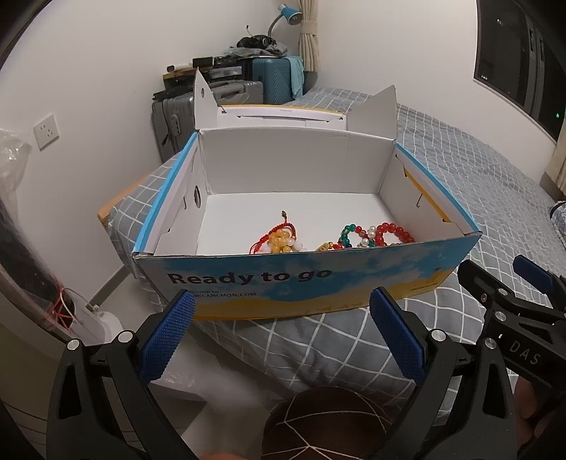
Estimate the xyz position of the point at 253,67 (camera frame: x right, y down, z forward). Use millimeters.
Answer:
(-133, -787, 810)

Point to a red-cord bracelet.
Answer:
(278, 238)

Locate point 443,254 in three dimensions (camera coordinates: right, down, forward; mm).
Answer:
(165, 22, 178)

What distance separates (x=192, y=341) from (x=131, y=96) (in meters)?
0.981

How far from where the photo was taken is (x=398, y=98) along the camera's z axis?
97.4cm

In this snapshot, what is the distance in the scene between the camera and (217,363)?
67.0cm

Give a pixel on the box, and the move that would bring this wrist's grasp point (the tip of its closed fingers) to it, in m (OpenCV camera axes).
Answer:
(304, 280), offset (0.018, 0.002, 0.038)

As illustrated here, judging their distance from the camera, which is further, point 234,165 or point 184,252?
point 234,165

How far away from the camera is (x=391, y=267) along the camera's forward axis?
0.177 metres

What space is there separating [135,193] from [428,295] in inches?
22.23

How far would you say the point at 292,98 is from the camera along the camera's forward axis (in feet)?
3.500

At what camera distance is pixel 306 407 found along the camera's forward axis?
19.8 centimetres

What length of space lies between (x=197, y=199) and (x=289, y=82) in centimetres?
102.2

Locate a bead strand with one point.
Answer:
[375,234]

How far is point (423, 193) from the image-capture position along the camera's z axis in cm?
27.2

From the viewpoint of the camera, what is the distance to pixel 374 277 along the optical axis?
0.186 metres

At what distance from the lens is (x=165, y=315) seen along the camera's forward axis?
0.080m

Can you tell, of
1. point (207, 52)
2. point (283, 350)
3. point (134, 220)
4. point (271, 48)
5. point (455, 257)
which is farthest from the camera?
point (271, 48)

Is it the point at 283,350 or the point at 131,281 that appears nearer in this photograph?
the point at 283,350

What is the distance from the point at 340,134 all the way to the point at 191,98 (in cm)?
54.1
